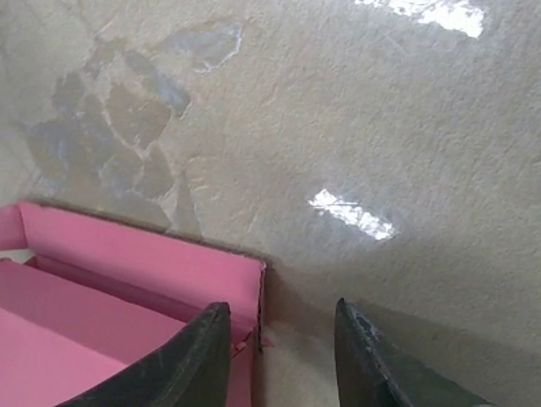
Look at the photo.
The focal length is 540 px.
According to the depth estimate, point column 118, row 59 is 19 cm from the camera.
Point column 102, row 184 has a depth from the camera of 20 cm.
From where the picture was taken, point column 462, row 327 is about 13 cm away.
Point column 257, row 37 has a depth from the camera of 15 cm.
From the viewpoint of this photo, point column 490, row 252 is 13 cm away.
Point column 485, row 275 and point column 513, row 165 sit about 3 cm from each other.
